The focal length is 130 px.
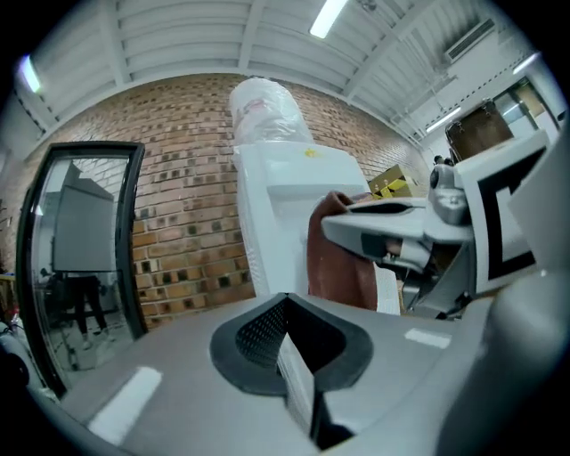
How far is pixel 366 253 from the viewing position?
10.0 centimetres

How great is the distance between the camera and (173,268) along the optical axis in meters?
0.449

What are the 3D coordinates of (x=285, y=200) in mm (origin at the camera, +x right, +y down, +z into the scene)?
(2, -49, 241)

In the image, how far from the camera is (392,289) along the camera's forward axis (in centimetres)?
25.4

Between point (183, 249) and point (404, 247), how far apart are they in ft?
2.136

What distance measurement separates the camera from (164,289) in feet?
1.362

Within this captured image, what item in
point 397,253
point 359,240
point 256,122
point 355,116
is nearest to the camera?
point 397,253

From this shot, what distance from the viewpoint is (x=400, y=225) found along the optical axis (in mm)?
75

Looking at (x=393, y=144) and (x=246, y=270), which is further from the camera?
(x=393, y=144)

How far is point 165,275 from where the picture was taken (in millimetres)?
430

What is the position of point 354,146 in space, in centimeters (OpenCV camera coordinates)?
(68.5, -78.9, 110.1)

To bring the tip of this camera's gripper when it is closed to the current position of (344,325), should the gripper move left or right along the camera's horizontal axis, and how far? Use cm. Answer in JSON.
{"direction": "right", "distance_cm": 2.2}

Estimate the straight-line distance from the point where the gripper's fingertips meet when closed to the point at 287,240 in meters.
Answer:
0.118

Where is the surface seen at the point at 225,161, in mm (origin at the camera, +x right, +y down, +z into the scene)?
(-308, -348, 634)

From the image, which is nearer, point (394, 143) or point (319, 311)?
point (319, 311)

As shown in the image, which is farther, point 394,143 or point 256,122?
point 394,143

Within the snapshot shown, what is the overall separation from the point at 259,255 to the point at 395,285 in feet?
1.094

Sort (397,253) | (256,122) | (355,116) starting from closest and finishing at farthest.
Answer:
1. (397,253)
2. (256,122)
3. (355,116)

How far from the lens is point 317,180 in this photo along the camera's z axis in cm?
23.5

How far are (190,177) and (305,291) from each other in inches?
27.34

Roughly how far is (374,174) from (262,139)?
4.096ft

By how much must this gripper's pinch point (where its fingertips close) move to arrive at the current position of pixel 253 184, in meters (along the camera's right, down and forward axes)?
(-0.055, -0.118, 0.086)

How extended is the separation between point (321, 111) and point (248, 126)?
129.5 cm

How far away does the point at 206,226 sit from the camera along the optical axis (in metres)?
0.536

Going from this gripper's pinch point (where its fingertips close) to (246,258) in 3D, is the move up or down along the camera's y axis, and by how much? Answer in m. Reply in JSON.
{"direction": "down", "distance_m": 0.082}

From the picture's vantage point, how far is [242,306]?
0.253 ft

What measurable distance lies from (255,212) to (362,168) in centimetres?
121.9
